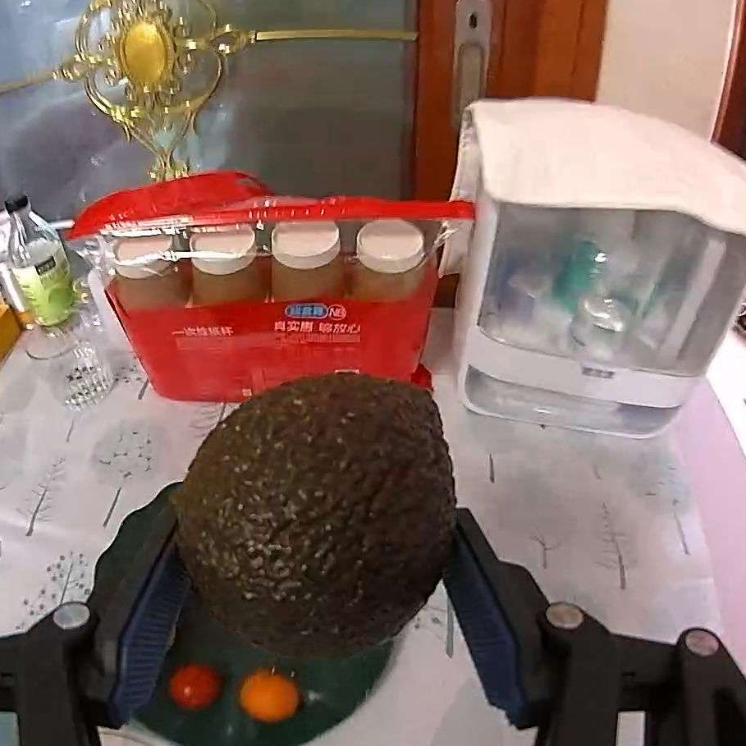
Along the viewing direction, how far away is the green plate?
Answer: 12.0 in
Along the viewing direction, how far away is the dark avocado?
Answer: 3.4 in
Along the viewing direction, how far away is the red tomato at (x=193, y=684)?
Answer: 11.7 in
